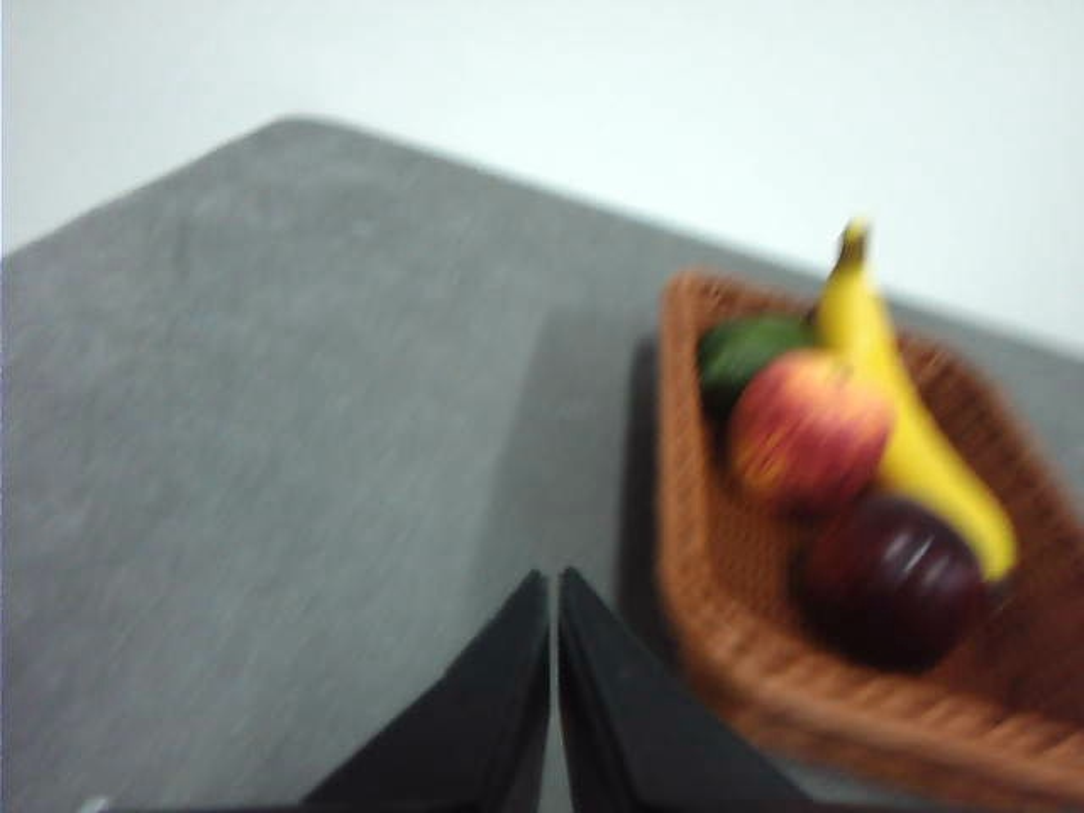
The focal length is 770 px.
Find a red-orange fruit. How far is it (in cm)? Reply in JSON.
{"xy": [808, 432], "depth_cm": 33.2}
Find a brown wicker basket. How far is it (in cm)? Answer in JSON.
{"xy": [746, 669], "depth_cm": 21.8}
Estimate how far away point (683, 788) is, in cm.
6.9
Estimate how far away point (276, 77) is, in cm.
68.3
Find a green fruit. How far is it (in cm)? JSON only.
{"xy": [749, 351], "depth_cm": 40.1}
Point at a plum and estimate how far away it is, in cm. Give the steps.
Position in the image: (893, 581)
Edges: (837, 646), (940, 522)
Apparent size = sqrt((940 - 837)^2 + (646 - 522)^2) = 161 px
True size ≈ 5.9 cm
Depth = focal length * true size / apparent size = 770 * 5.9 / 161 = 28.2 cm
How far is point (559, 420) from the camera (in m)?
0.402
